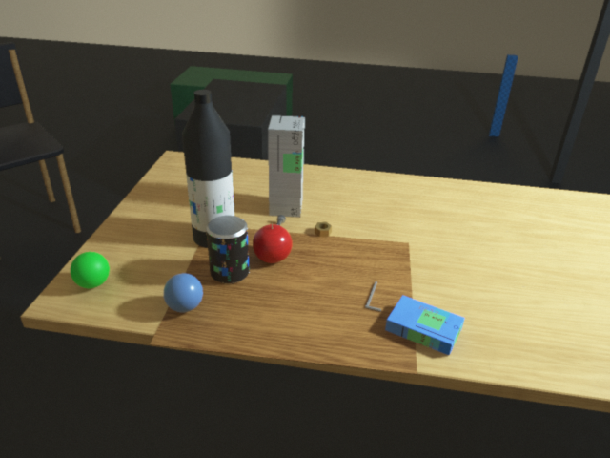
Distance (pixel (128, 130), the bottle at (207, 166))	305.1cm
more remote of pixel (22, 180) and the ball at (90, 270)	Pixel (22, 180)
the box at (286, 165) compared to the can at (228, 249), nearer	The can
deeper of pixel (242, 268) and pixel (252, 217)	Pixel (252, 217)
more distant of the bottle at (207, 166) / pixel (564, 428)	Pixel (564, 428)
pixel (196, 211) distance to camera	106.2cm
